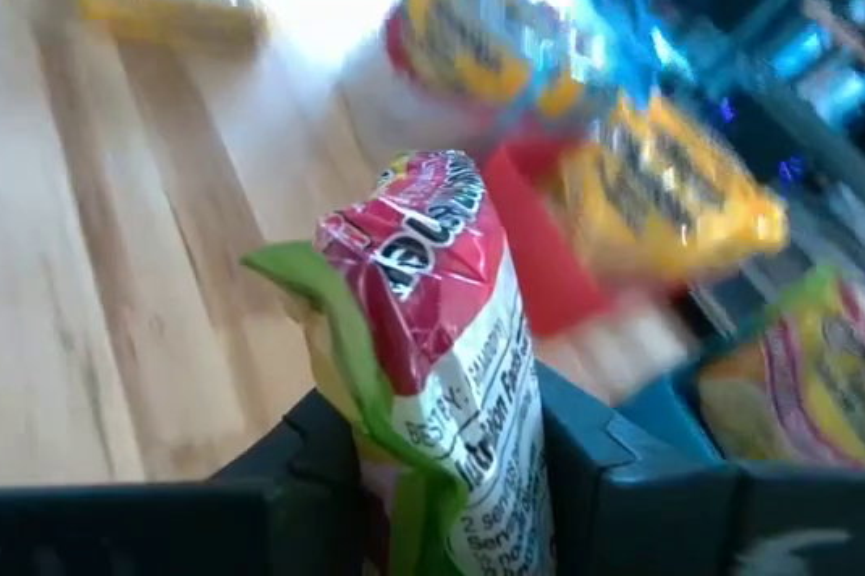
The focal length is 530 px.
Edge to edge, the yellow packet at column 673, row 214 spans 4.5 inches.
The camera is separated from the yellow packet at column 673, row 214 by 12.9 inches.
